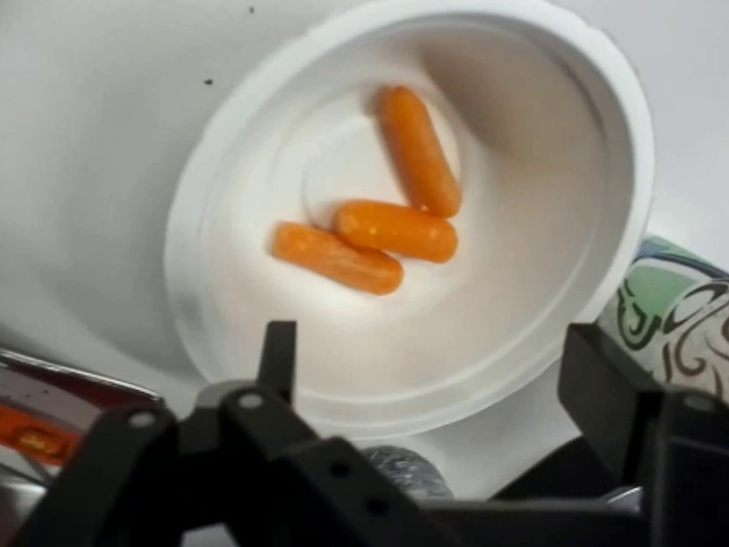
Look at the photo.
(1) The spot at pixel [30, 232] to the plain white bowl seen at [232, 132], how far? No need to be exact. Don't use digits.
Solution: ten centimetres
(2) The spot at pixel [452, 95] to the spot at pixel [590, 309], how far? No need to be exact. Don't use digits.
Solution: nine centimetres
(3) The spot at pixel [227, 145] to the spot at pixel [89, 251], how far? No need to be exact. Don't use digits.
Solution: nine centimetres
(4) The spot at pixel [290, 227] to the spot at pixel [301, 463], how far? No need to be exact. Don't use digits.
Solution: fifteen centimetres
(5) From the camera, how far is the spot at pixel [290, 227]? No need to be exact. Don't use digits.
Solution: twenty-four centimetres
